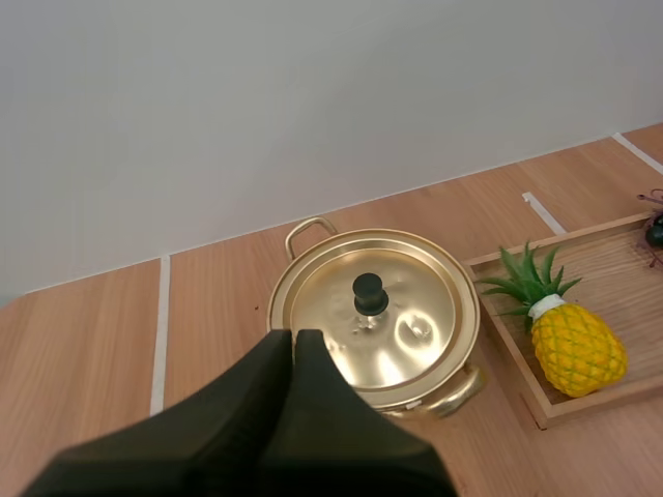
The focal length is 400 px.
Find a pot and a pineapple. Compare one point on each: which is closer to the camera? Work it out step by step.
Pot: at (392, 302), depth ≈ 32.6 cm
Pineapple: at (581, 356), depth ≈ 28.6 cm
Compare the depths: 28.6 < 32.6
Closer: pineapple
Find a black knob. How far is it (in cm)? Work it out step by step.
Location: (371, 299)
Edge pixels: (367, 273), (373, 315)
Span in the image = √((373 - 367)² + (315 - 273)²) = 42 px
Physical span ≈ 3.4 cm
Distance = focal length · physical span / span in the image = 400 · 3.4 / 42 = 32.4 cm
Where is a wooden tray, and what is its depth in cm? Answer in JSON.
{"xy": [620, 289], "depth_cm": 37.6}
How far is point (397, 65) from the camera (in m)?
0.40
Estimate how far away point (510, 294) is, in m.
0.36
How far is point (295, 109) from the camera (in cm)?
40.5
